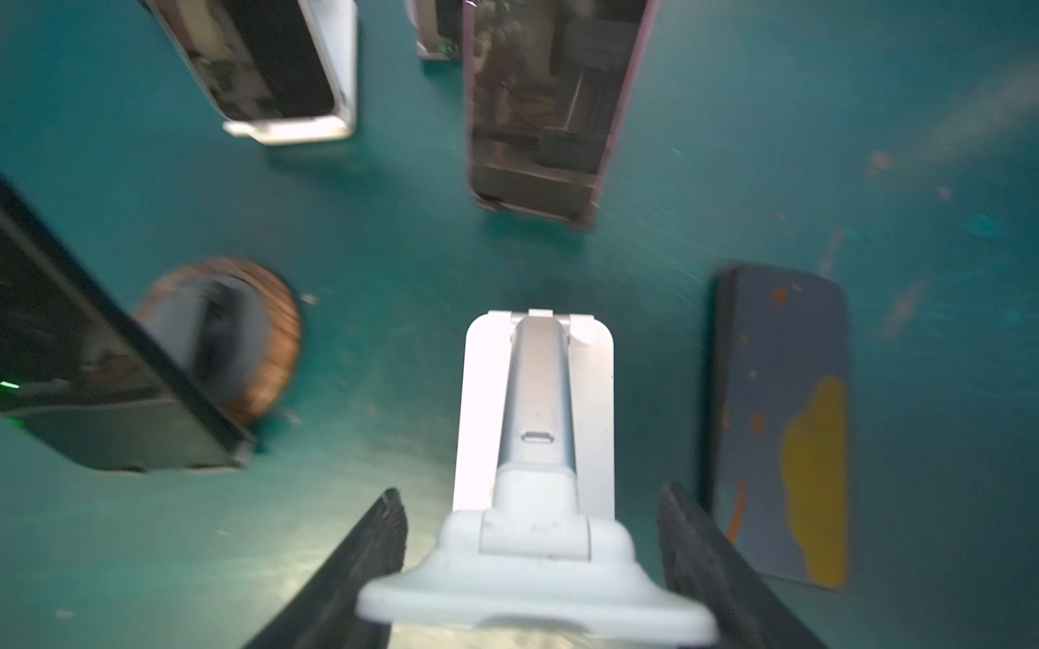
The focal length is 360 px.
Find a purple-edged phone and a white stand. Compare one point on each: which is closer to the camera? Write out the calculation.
Purple-edged phone: pixel (553, 55), depth ≈ 15.7 cm
White stand: pixel (532, 560), depth ≈ 7.6 cm
Comparison: 7.6 < 15.7
Closer to the camera: white stand
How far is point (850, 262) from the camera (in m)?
0.224
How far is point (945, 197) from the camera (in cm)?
23.6
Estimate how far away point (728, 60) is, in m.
0.261
